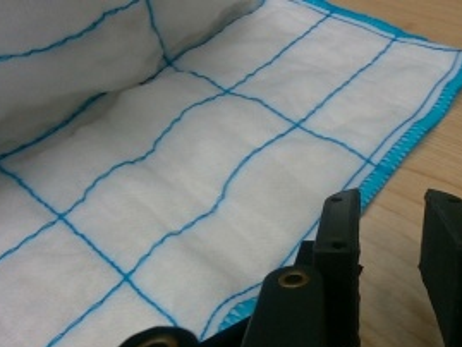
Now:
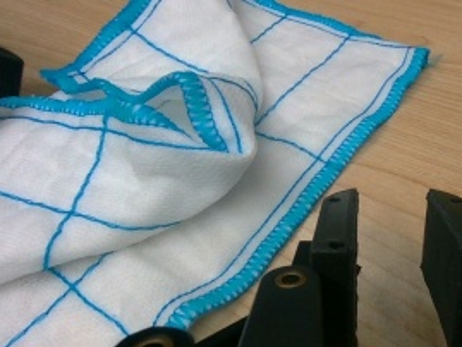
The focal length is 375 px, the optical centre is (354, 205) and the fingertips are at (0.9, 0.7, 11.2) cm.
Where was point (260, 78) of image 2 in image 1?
[307, 76]
